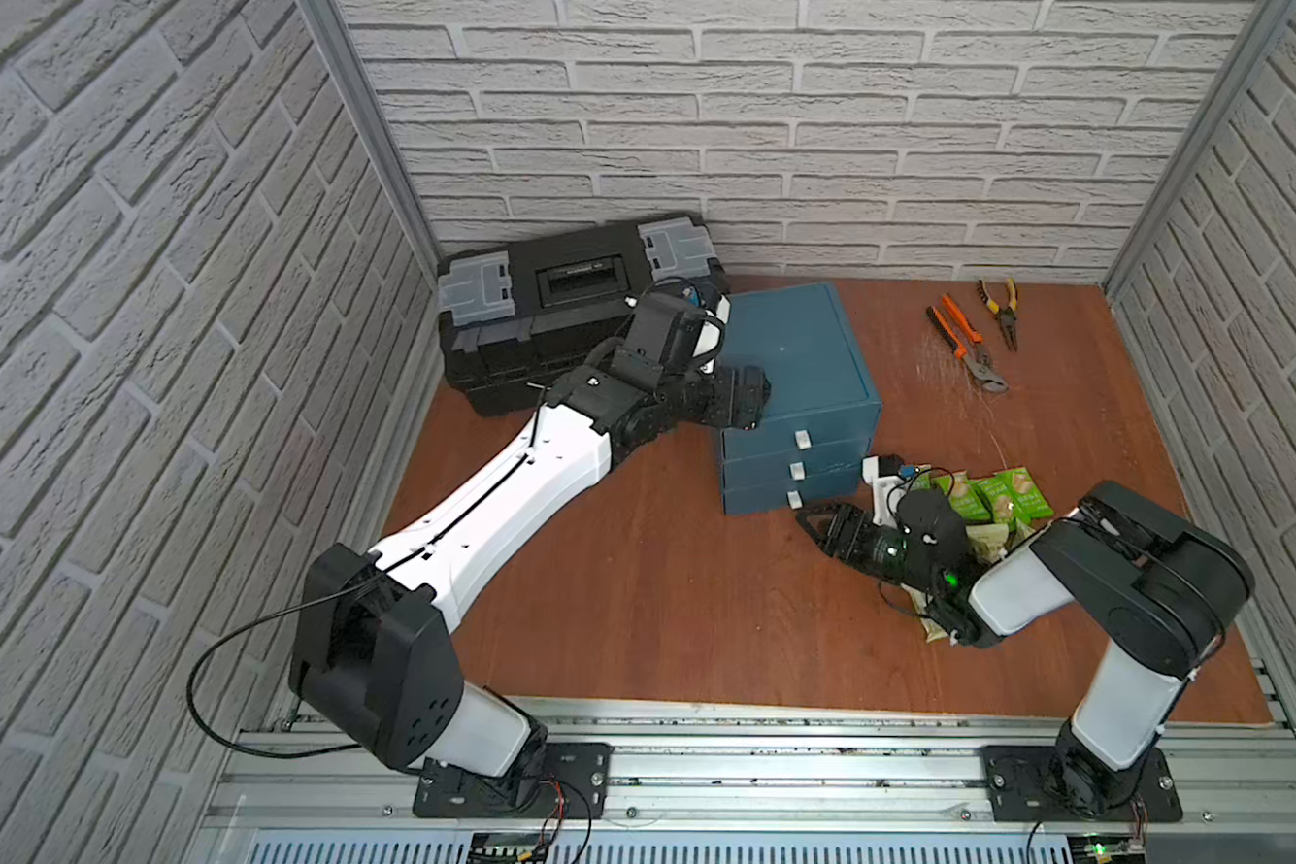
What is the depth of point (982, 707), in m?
0.812
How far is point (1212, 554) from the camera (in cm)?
50.9
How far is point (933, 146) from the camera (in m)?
1.062
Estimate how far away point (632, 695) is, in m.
0.811
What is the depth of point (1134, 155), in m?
1.072
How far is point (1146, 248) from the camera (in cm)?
116.1
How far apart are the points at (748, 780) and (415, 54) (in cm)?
99.7
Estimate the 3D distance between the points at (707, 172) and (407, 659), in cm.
84.6
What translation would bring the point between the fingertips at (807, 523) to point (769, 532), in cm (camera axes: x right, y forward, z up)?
-4.9, 2.2, -1.7
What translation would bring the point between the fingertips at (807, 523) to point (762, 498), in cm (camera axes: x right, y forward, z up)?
-5.8, 0.1, 3.3
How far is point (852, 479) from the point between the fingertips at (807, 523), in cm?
8.7
